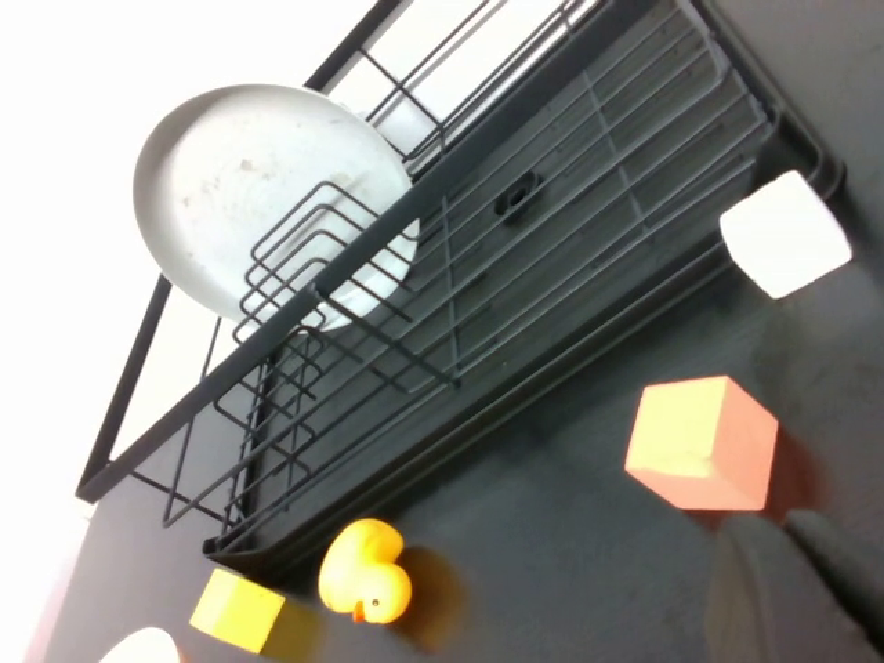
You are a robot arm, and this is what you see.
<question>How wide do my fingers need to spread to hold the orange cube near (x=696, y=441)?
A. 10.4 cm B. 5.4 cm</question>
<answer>B</answer>
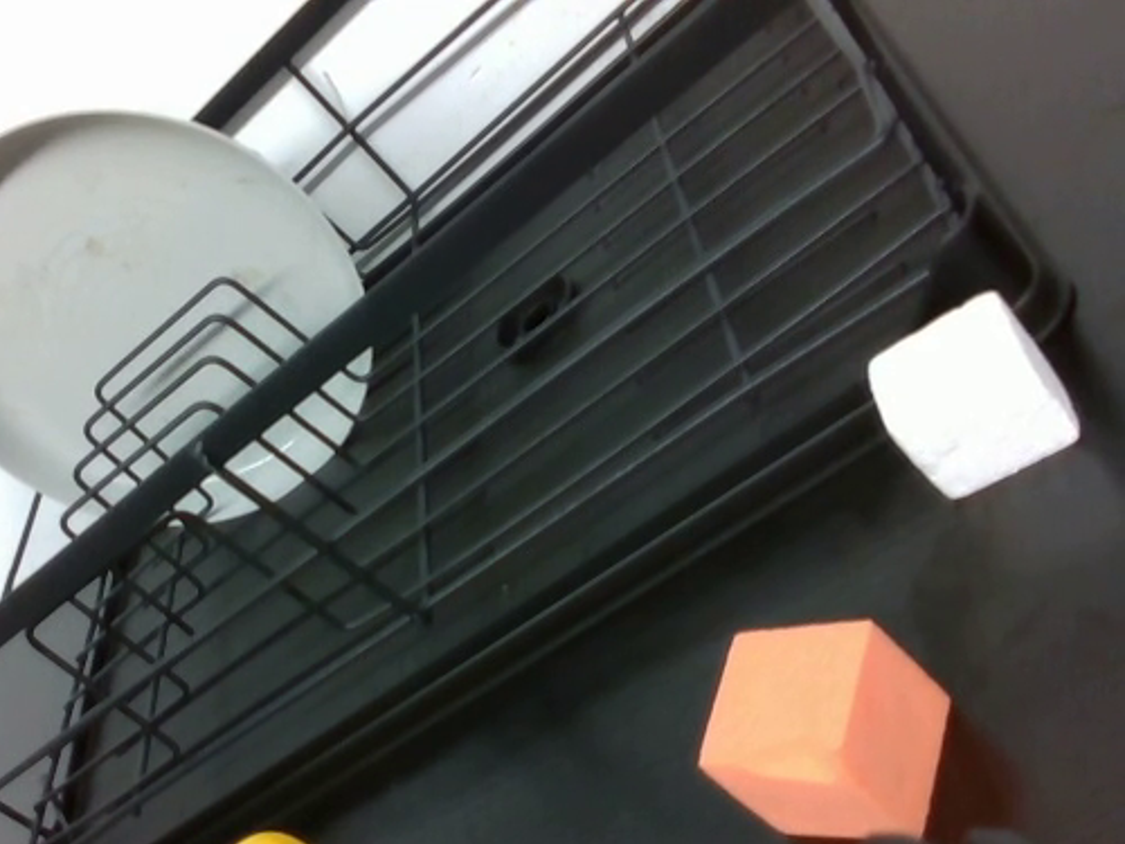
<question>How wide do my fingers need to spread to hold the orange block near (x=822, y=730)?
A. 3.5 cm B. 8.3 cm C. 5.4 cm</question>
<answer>C</answer>
